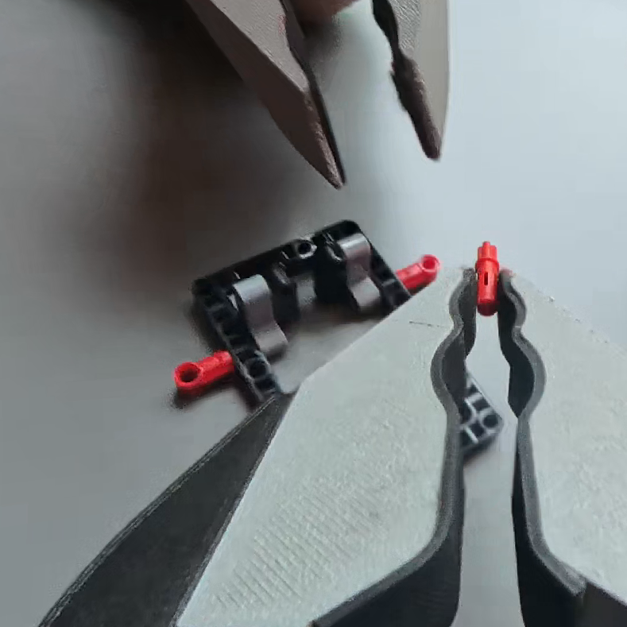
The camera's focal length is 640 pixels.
**how far away is the spot at (323, 355) from the camera in this shot
Give it in mm. Return JSON.**
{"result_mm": 201}

**how far away is the spot at (251, 499) from the camera in this shot
Give it in mm. Return JSON.**
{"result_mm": 83}

**how far away is the spot at (406, 106) from the camera in this shot
Give it in mm. Return JSON.**
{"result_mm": 175}

**how far away is the spot at (230, 616) from the camera in this shot
Give it in mm. Return JSON.**
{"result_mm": 69}

**how far away is the spot at (612, 245) from the camera in this shot
Give it in mm. Return JSON.**
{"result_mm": 219}

